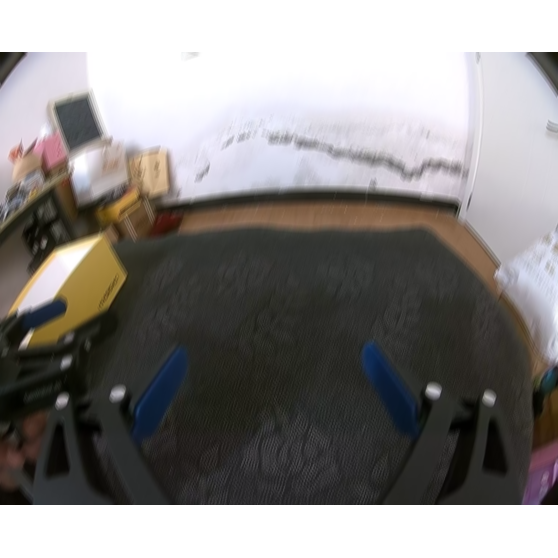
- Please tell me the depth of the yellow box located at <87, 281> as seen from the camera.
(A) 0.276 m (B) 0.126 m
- (A)
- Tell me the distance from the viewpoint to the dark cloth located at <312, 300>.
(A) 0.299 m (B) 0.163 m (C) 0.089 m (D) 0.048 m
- (A)
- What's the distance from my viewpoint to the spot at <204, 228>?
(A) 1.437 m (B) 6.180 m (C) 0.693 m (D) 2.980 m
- (A)
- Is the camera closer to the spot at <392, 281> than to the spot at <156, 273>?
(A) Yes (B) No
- (A)
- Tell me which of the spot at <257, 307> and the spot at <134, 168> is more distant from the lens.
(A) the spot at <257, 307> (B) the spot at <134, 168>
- (B)
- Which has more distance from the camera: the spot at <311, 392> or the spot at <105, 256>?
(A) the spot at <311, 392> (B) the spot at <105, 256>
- (B)
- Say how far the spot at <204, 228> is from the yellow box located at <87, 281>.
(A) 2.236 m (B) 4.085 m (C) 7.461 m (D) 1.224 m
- (D)
